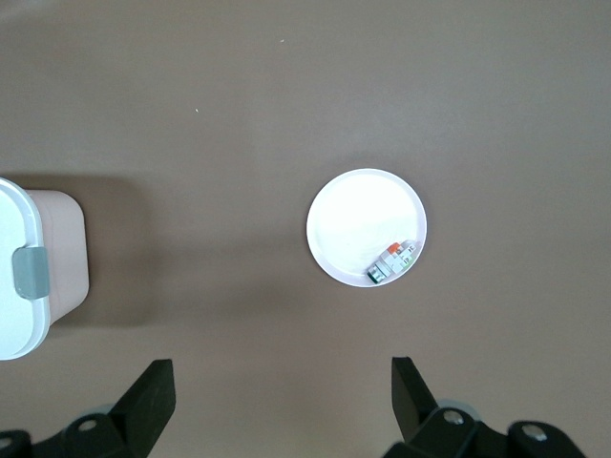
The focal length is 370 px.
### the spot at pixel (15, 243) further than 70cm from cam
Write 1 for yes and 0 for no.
0

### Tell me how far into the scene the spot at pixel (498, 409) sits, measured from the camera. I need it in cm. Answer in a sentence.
In this image, the depth of the spot at pixel (498, 409) is roughly 62.1cm.

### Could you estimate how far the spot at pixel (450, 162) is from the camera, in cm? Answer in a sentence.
The spot at pixel (450, 162) has a depth from the camera of 56.6cm.

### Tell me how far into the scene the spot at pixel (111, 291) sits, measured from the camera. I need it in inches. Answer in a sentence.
From where the picture was taken, the spot at pixel (111, 291) is about 24.2in away.

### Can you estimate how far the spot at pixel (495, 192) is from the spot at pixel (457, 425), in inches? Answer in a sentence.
The distance from the spot at pixel (457, 425) to the spot at pixel (495, 192) is 21.4in.

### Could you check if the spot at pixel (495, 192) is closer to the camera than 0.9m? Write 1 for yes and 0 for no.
1

